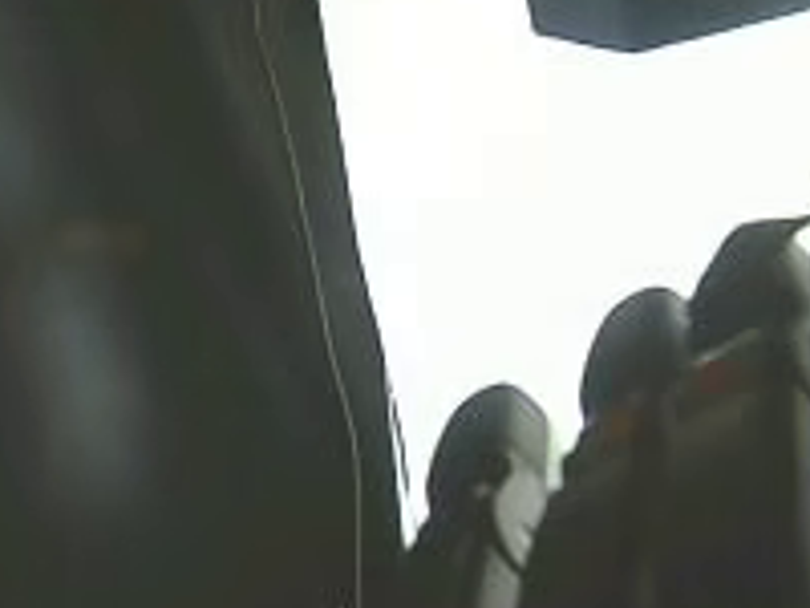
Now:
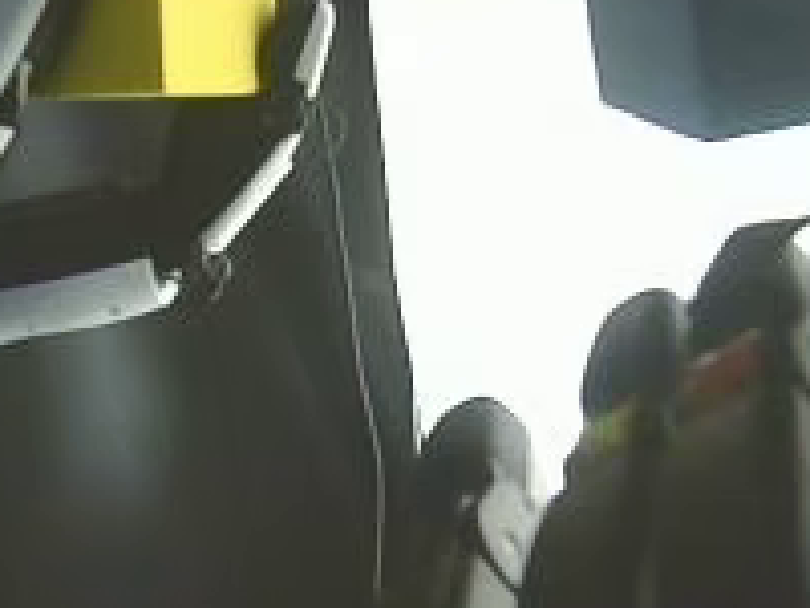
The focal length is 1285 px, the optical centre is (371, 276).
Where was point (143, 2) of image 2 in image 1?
moved
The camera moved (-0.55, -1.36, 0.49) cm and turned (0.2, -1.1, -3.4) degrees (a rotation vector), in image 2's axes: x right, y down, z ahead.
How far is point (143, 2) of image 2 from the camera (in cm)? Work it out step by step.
In image 1: it moved, so can't triangulate
Depth ≈ 37.7 cm
